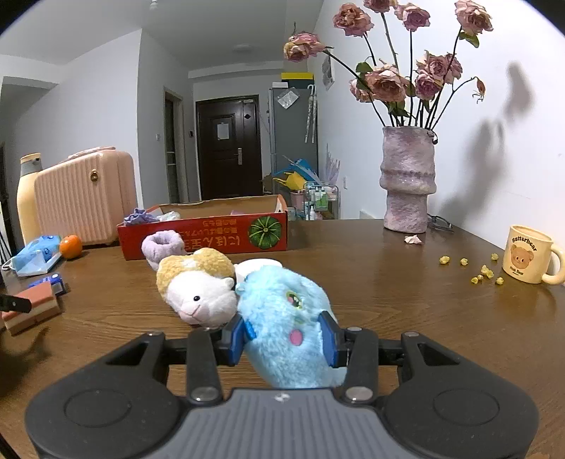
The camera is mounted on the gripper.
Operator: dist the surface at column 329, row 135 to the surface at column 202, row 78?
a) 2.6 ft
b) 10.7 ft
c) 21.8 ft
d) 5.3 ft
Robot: b
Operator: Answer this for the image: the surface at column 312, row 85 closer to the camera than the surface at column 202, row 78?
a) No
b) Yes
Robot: b
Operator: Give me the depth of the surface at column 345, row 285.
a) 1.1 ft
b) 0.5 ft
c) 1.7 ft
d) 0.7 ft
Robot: a
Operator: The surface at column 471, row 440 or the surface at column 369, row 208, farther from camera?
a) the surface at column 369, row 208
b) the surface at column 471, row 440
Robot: a
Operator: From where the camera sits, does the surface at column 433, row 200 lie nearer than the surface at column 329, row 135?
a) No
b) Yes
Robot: b
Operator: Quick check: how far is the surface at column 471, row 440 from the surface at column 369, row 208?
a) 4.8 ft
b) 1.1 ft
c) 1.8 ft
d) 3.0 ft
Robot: a
